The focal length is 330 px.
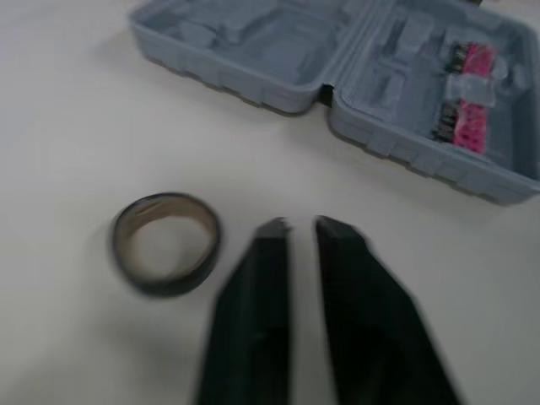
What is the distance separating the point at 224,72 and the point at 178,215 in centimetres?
9.2

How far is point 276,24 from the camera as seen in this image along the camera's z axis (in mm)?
252

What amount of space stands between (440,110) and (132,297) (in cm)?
20.4

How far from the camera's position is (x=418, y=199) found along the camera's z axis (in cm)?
17.1

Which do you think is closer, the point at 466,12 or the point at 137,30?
the point at 137,30

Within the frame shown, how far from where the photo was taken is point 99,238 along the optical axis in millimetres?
134

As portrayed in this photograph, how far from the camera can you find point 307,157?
176 millimetres

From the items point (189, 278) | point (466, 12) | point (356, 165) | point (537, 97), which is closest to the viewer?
point (189, 278)

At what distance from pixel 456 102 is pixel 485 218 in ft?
0.27

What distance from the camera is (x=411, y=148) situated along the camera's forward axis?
175mm

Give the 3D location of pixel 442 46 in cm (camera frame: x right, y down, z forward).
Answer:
(13.5, -12.1, 25.5)

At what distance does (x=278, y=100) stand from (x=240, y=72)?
0.085 feet

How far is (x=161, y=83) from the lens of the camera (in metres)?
0.20

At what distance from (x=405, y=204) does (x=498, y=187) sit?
0.05m

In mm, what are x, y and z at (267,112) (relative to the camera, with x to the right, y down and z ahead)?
(-1, -52, 195)

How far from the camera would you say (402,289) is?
6.8 cm

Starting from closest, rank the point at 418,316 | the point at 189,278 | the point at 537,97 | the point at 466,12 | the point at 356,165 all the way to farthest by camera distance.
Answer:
the point at 418,316
the point at 189,278
the point at 356,165
the point at 537,97
the point at 466,12

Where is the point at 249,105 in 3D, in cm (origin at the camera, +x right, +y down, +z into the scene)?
(-1.2, -5.7, 19.7)

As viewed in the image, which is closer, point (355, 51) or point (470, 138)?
point (470, 138)

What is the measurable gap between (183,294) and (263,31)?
0.661ft

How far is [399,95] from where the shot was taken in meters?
0.21

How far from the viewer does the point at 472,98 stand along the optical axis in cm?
21.2

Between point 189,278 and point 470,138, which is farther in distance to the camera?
point 470,138
